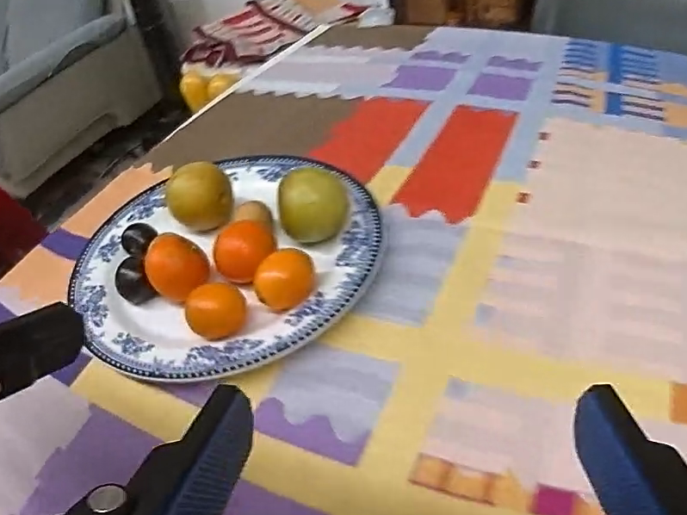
[request] Pretend the robot grabs the smaller orange at (283, 280) and brings it to the large orange at (173, 264). Does the gripper carry it left or right in the frame?
Options: right | left
[reply] left
[request] Where is the blue-and-white patterned plate at (149, 343) relative to the smaller orange at (283, 280) in the image, left or right?
Options: left | right
[reply] left
[request] Is the smaller orange at (283, 280) too wide for a parallel gripper with a 0.08 m stroke?
Options: Yes | No
[reply] No
[request] As seen in the frame, should the blue-and-white patterned plate at (149, 343) be carried up or down to reach the large orange at (173, 264)?
Options: down | up
[reply] up
